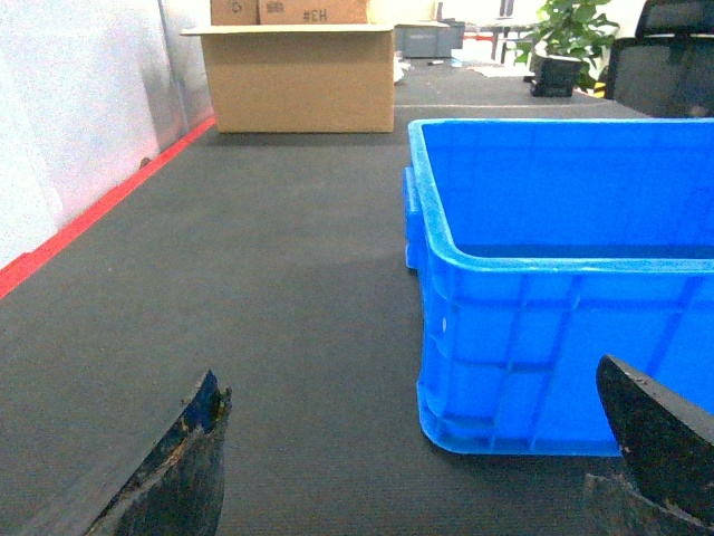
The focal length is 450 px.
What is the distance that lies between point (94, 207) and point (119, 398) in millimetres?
550

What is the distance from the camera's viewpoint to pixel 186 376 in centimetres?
40.5

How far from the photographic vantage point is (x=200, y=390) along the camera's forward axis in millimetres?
91

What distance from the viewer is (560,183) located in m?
0.54

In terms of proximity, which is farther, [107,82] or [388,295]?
[107,82]

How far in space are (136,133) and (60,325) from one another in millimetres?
665

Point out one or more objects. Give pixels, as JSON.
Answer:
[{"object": "potted plant", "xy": [569, 34]}, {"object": "cardboard carton", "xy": [302, 76]}]

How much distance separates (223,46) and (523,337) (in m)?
1.11

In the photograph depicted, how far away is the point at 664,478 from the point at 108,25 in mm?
1129

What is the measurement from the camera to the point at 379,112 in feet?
3.80

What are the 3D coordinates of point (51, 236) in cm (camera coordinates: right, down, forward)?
(-51.1, -6.8, 72.4)

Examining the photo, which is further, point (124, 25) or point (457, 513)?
point (124, 25)

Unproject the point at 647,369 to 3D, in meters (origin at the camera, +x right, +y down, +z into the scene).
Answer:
(0.174, 0.057, 0.280)

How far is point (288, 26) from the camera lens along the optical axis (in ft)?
3.51

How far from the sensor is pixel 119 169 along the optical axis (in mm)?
928

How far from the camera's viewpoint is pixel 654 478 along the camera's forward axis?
85mm

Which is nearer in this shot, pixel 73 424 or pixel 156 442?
pixel 156 442

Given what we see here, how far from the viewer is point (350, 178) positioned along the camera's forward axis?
888 mm
